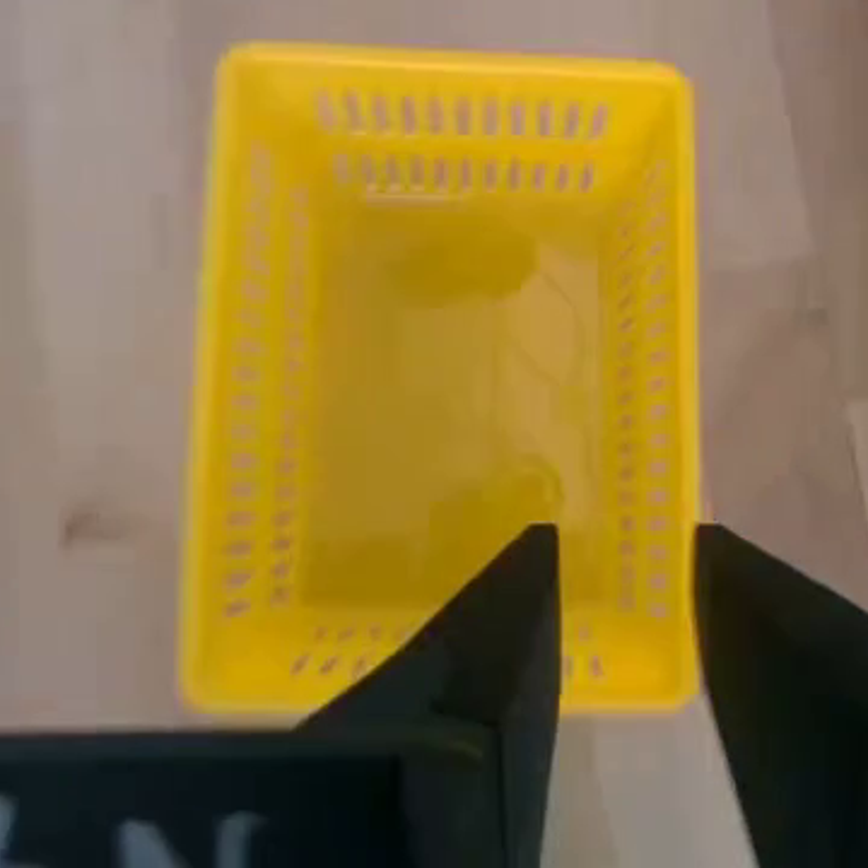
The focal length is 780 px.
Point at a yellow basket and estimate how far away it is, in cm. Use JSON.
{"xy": [444, 362], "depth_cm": 23.7}
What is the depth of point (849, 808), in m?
0.061
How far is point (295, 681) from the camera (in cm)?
17.7
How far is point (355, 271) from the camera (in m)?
0.238
